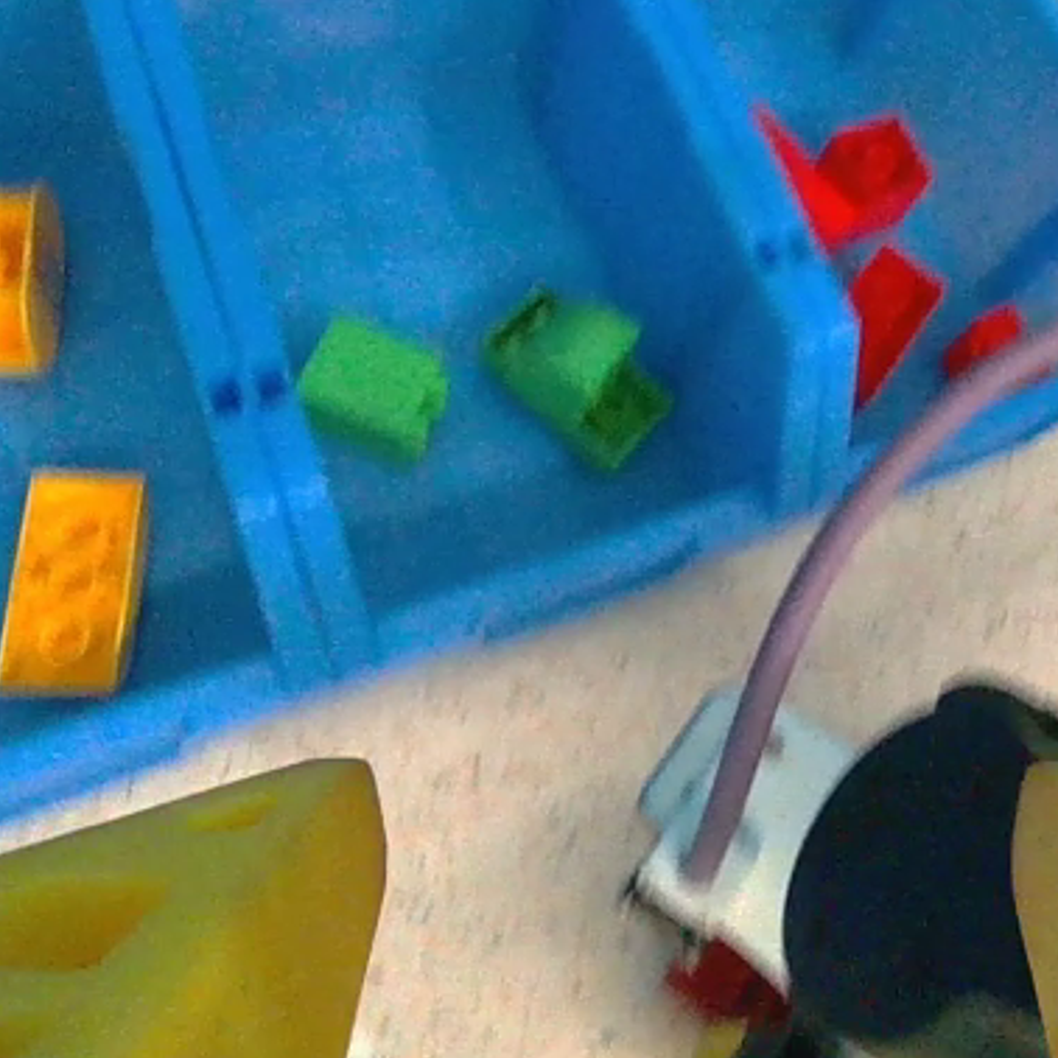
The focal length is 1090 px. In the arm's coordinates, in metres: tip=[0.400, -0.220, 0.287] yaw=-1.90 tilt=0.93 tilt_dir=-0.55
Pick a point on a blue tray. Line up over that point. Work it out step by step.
Blue tray: at (236, 424)
Spot straight below the gripper: (453, 885)
Offset right in the image ≈ -0.070 m
Offset up in the image ≈ 0.099 m
Image right, in the arm's axes = (cos(yaw), sin(yaw)) = (cos(-1.90), sin(-1.90)) = (-0.323, -0.946)
Image up, in the arm's axes = (-sin(yaw), cos(yaw)) = (0.946, -0.323)
Move = offset right * image right + offset up * image up = -0.070 * (-0.323, -0.946) + 0.099 * (0.946, -0.323) = (0.116, 0.034) m
New position = tip + move = (0.400, -0.220) + (0.116, 0.034) = (0.516, -0.186) m
Length of the move = sqrt(0.116^2 + 0.034^2) = 0.121 m
Lined up to begin with (within 0.02 m)? 0.121 >= 0.02, so no
